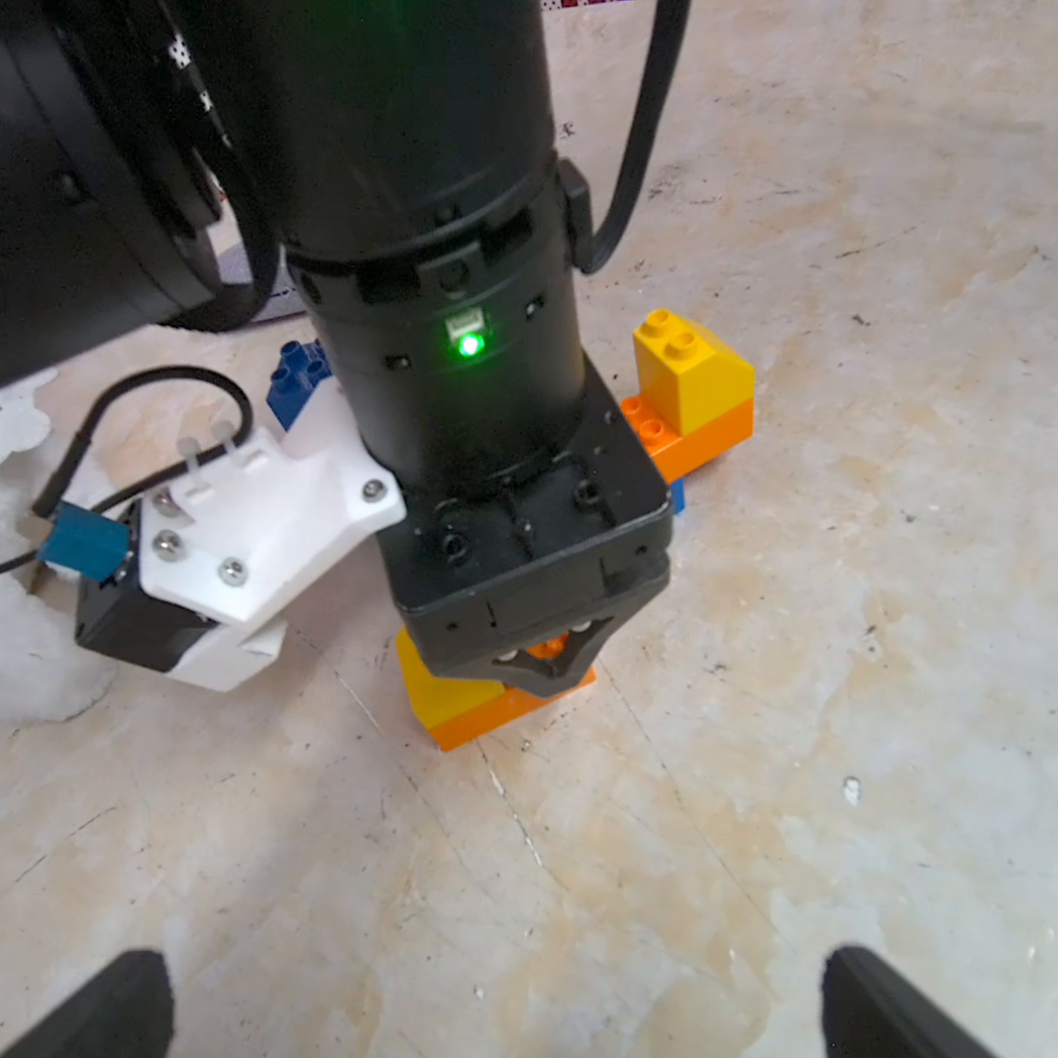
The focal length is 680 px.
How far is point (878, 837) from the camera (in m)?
0.203
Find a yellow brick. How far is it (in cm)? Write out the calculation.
Position in the image: (696, 381)
Endpoints: (635, 331), (728, 411)
Size in pixels = √((728 − 635)² + (411 − 331)²) = 123 px
Physical size ≈ 4.4 cm
Depth = focal length × physical size / size in pixels = 680 × 4.4 / 123 = 24.3 cm
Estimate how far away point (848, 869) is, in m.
0.201
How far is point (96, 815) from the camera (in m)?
0.288
